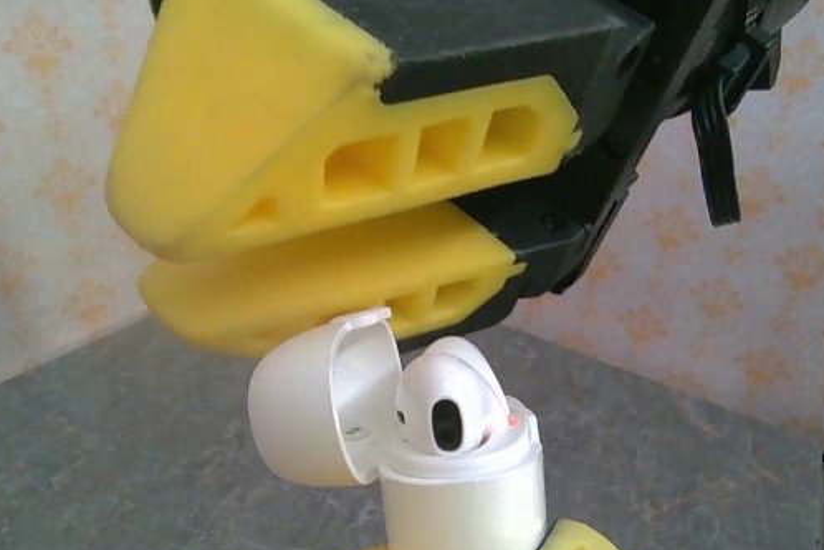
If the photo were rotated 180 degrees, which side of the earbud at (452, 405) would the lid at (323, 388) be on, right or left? Right
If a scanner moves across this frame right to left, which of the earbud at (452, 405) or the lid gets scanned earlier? The earbud
